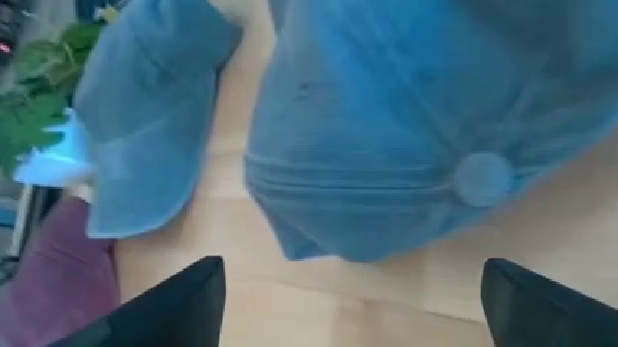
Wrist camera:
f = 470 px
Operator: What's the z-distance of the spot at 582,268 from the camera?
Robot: Around 150 mm
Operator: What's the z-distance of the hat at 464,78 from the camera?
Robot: Around 152 mm
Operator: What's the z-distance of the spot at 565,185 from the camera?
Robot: Around 161 mm
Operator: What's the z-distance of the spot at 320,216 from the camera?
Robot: Around 165 mm
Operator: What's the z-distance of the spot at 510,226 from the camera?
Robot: Around 172 mm
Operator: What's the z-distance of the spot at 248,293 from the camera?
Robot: Around 278 mm
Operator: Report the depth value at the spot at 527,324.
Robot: Around 84 mm
